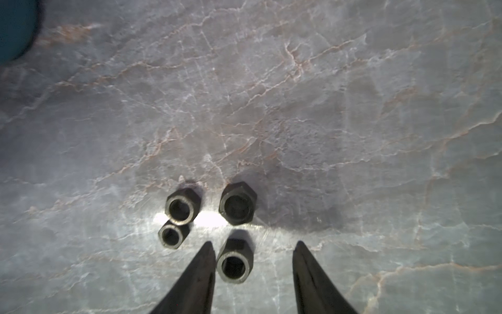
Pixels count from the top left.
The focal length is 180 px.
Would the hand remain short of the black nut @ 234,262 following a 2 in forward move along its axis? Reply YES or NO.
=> NO
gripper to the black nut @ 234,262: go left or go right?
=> left
